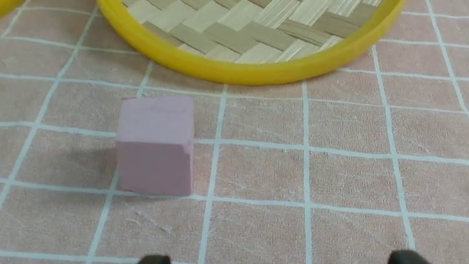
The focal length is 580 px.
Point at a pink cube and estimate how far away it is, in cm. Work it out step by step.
Pixel: (156, 122)
Endpoints: (155, 98), (155, 194)
Apparent span = 194 - 98 = 96 px
Physical span ≈ 4.7 cm
Distance = focal length · physical span / apparent span = 580 · 4.7 / 96 = 28.4 cm
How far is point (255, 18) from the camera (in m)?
0.37
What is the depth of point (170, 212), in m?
0.28
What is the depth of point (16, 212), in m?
0.27
